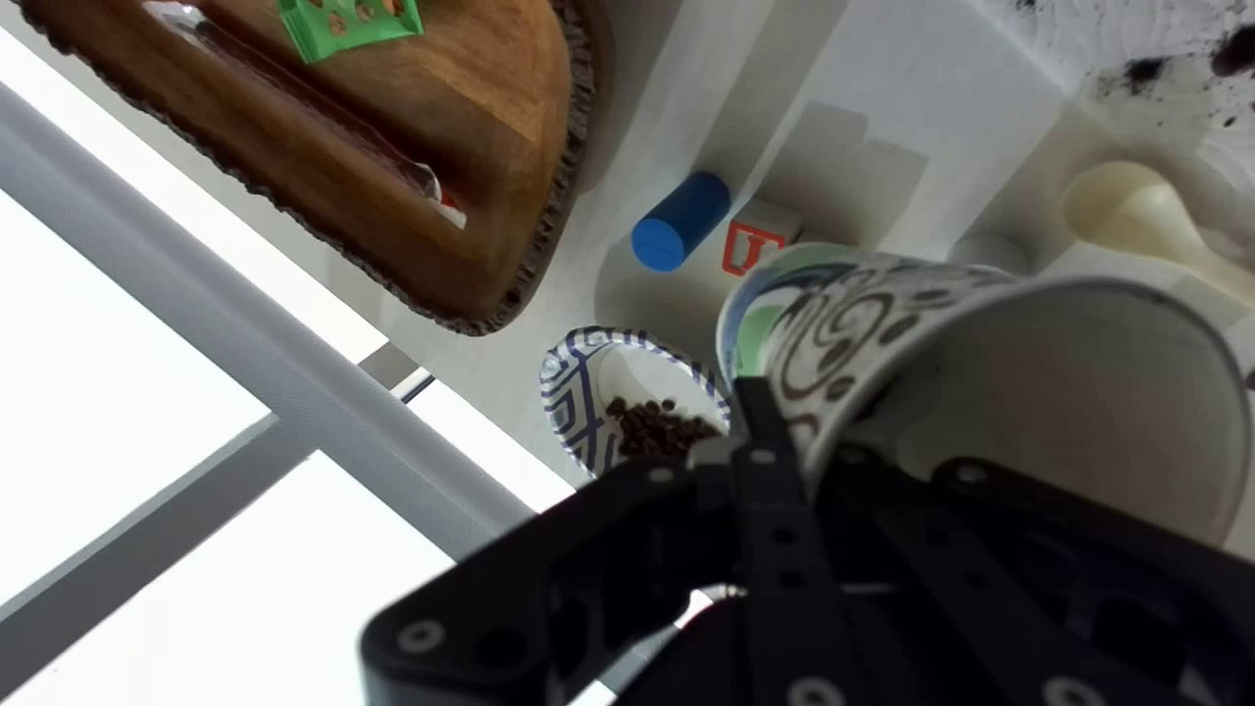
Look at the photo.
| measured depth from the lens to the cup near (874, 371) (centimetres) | 12.5 |
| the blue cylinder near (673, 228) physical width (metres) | 0.027 |
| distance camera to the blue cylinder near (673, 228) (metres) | 0.339 |
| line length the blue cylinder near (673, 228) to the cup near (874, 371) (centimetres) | 22.5 |
